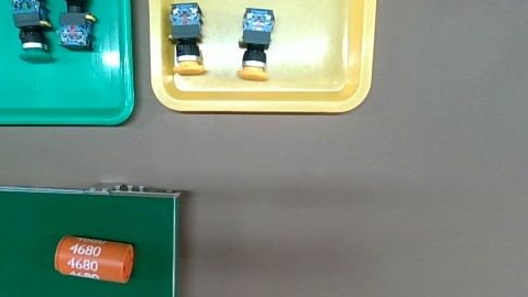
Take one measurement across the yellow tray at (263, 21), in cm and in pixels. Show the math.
Actual size ~ 26.5 cm
Edges: (150, 21), (374, 21)
Apparent size = 374 - 150 = 224 px
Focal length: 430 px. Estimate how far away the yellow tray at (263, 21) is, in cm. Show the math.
Depth = focal length * actual size / apparent size = 430 * 26.5 / 224 = 50.9 cm
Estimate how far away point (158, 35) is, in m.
0.510
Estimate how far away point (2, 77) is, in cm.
55.5
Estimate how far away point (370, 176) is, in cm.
55.5
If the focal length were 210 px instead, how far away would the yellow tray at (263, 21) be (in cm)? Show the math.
Depth = focal length * actual size / apparent size = 210 * 26.5 / 224 = 24.8 cm
